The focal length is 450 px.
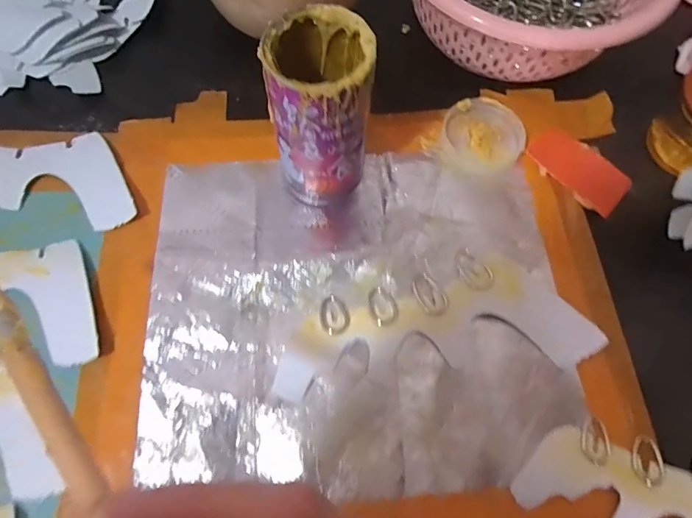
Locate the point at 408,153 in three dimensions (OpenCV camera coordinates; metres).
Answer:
(0.051, -0.086, 0.369)

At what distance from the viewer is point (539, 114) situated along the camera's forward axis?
387 millimetres

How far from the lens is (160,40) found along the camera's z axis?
1.456 ft

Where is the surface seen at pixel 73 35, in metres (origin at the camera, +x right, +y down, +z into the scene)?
(-0.225, -0.184, 0.373)

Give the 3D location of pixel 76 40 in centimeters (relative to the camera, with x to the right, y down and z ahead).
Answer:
(-22.3, -18.1, 37.4)

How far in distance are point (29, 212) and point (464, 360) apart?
13.01 inches

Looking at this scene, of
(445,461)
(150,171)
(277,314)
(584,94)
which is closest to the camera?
(445,461)

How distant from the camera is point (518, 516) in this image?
10.47 inches

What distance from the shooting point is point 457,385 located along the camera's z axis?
0.974ft

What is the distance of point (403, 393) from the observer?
0.294 meters

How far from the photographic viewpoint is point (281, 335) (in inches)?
12.21

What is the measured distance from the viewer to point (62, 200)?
1.075ft

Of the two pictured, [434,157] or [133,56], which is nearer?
[434,157]

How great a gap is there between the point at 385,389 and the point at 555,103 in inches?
11.30

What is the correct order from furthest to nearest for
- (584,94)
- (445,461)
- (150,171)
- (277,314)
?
(584,94) → (150,171) → (277,314) → (445,461)

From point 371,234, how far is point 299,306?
76 mm

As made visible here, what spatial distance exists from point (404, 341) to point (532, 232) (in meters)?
0.132

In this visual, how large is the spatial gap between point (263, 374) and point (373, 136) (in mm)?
209

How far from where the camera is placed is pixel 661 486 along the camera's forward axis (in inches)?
10.96

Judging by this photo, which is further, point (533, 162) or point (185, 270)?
point (533, 162)

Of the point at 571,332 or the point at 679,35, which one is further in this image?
the point at 679,35

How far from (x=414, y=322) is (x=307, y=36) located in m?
0.196

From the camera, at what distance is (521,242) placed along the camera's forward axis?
339 millimetres
